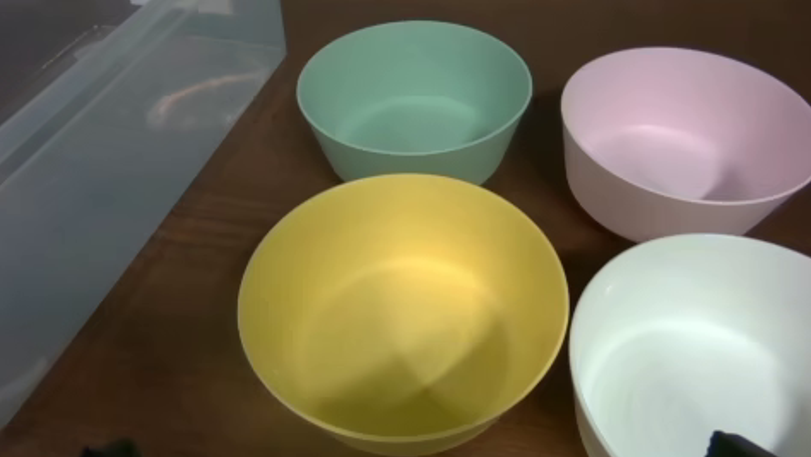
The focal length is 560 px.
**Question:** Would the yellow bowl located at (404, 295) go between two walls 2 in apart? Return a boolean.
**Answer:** false

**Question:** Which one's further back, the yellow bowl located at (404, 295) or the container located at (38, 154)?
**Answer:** The yellow bowl is farther.

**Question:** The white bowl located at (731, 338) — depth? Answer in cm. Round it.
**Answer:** Around 24 cm.

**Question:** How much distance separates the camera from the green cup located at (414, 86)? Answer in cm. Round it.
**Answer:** Close to 35 cm.

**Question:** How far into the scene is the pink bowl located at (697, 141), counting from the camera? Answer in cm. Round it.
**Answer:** Close to 31 cm.

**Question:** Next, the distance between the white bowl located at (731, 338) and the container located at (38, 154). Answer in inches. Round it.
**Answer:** Estimated: 11 in.

